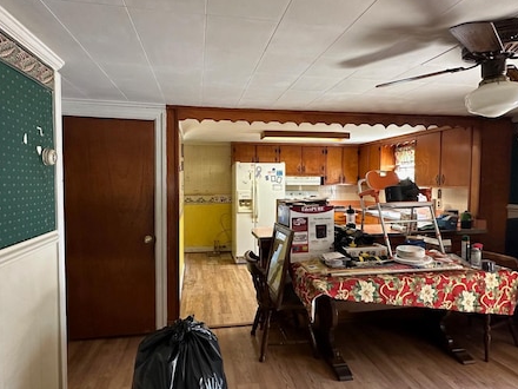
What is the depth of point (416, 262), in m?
2.324
